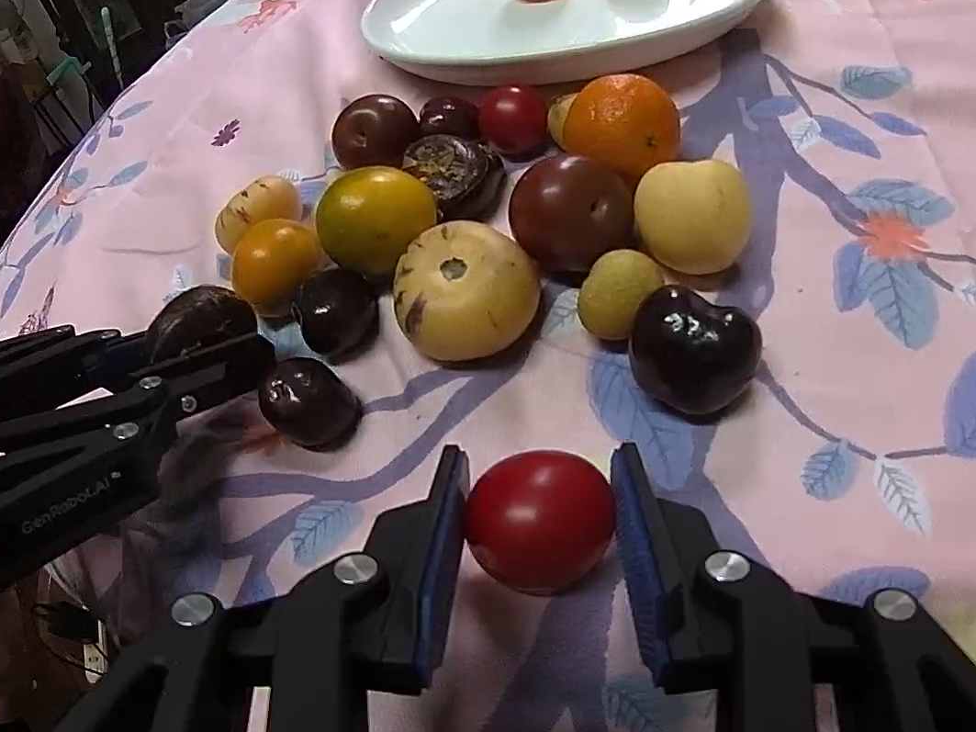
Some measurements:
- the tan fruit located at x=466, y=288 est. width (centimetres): 4.3
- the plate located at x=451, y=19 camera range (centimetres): 33.6
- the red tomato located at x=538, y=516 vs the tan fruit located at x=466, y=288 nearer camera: red tomato
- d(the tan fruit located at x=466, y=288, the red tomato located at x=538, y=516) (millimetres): 80
